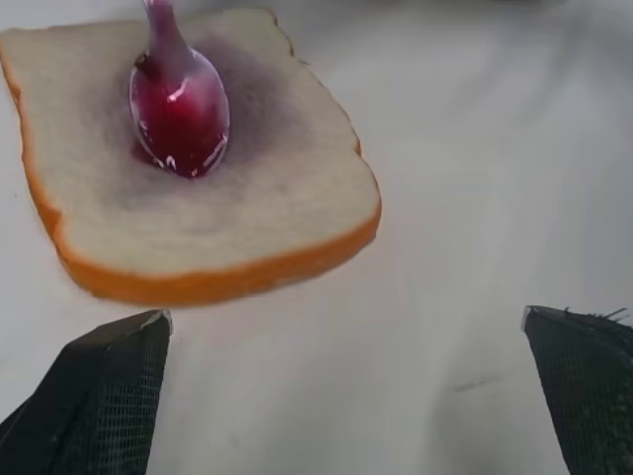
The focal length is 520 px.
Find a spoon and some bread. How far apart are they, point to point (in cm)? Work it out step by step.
Spoon: at (178, 94), depth ≈ 14.4 cm
Bread: at (287, 208), depth ≈ 14.6 cm
Offset in the image plane ≈ 4.4 cm
Depth offset = 14.6 − 14.4 = 0.2 cm
Total distance = √(offset in the image plane² + depth offset²) = √(4.4² + 0.2²) = 4.4 cm
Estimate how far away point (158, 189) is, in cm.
14.3
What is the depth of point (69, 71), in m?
0.17
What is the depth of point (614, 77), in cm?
24.5
